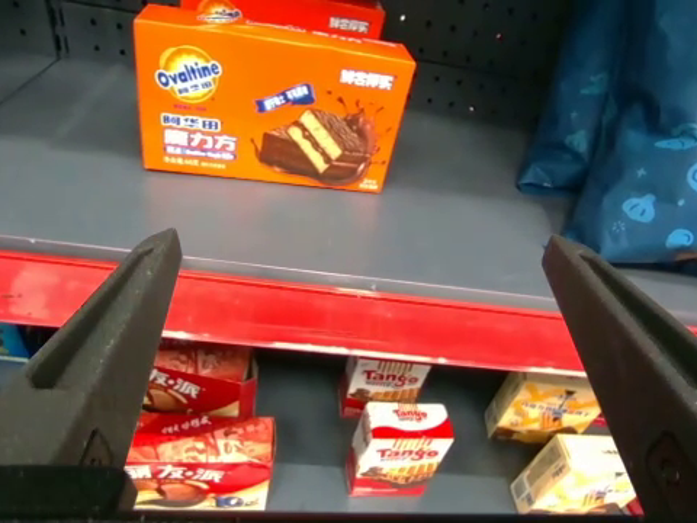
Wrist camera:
- Is the spot at pixel (632, 167) less than 400 mm away from where the picture was taken?
- yes
- Is the spot at pixel (442, 487) less than 790 mm away from where the picture was taken?
- yes
- Is the spot at pixel (498, 54) less than 230 mm away from where the picture was taken?
- no
